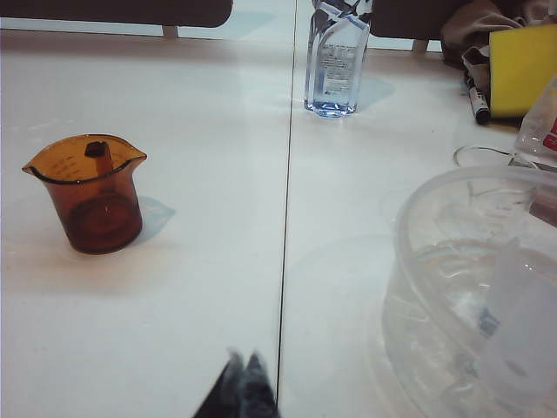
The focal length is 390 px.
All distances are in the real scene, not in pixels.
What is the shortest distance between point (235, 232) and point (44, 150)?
0.134 m

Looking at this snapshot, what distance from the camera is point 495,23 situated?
50.7cm

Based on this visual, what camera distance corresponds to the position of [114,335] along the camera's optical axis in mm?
223

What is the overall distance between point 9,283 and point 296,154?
0.245 m

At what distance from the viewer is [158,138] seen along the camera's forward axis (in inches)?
15.39

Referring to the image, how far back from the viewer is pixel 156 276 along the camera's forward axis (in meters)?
0.256

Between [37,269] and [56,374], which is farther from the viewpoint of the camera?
[37,269]

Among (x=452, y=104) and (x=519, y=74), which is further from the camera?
(x=452, y=104)

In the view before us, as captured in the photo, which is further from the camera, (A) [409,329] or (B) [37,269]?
(B) [37,269]

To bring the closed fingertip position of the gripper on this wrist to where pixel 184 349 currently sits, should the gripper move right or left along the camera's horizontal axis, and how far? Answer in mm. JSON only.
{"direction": "left", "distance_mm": 45}

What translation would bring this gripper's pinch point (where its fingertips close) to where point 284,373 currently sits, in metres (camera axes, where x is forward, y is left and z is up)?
(0.114, -0.009, -0.050)

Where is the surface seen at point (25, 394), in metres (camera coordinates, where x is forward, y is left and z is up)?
(0.195, 0.128, -0.093)

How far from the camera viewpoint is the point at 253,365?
0.697 feet

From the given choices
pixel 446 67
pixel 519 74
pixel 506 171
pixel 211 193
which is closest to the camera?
pixel 211 193

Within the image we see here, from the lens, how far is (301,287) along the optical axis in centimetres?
25.3

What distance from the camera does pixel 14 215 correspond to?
0.975 ft

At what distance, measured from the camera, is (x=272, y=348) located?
8.66 inches

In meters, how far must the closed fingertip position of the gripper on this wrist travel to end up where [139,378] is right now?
0.136

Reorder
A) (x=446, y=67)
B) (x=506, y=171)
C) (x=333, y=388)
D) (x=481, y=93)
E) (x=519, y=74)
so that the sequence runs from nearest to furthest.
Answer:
(x=333, y=388) → (x=506, y=171) → (x=519, y=74) → (x=481, y=93) → (x=446, y=67)

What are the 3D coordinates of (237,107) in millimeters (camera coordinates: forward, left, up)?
(450, 53, 114)

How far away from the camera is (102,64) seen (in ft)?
1.744

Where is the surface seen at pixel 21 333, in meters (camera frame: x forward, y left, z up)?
(0.222, 0.147, -0.071)

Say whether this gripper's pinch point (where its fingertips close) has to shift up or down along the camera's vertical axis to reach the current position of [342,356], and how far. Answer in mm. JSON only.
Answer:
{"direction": "down", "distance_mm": 44}

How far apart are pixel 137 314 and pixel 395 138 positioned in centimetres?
30.0

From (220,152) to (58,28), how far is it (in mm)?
472

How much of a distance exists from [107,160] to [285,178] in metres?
0.143

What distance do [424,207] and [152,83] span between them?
0.358m
